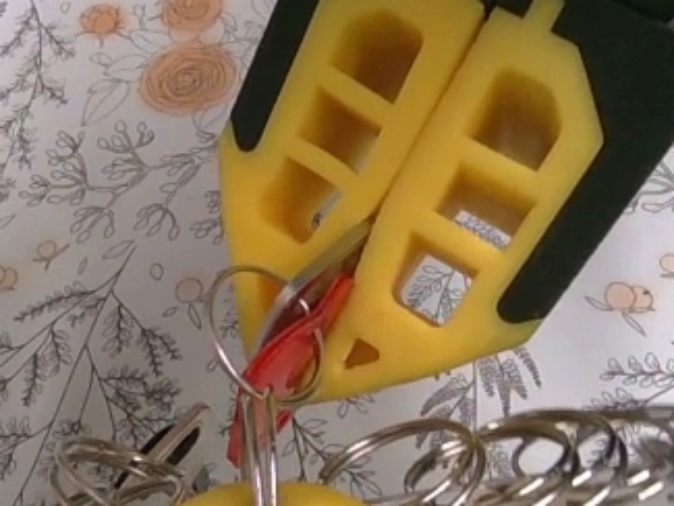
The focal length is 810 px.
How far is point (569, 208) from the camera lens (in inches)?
4.00

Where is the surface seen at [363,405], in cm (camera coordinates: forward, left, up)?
(23.7, -0.7, -4.4)

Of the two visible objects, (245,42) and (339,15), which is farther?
(245,42)

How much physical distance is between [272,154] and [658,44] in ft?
0.167

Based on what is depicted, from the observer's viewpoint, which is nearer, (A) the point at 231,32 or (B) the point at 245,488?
(B) the point at 245,488

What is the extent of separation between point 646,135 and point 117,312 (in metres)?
0.195

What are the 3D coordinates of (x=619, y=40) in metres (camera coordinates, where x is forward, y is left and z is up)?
(0.096, -0.032, 0.025)

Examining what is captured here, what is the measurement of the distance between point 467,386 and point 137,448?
97 mm

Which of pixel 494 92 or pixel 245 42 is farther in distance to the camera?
pixel 245 42

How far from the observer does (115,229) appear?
0.275m

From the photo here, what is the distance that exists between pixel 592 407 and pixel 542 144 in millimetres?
142

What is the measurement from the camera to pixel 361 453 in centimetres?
22.4

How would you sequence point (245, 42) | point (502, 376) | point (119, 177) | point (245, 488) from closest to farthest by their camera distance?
point (245, 488), point (502, 376), point (119, 177), point (245, 42)

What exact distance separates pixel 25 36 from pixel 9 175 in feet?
0.253

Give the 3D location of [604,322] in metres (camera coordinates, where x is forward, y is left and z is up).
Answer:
(0.249, -0.078, -0.020)

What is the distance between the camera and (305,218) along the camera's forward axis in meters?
0.129

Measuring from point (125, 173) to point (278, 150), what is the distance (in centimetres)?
18.8

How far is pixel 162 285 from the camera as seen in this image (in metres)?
0.262

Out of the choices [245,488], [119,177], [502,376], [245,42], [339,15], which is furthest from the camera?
[245,42]

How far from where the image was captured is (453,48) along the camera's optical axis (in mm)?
104

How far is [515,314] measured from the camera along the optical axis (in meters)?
0.107

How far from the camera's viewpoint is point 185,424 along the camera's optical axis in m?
0.230

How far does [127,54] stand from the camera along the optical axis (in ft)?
1.060
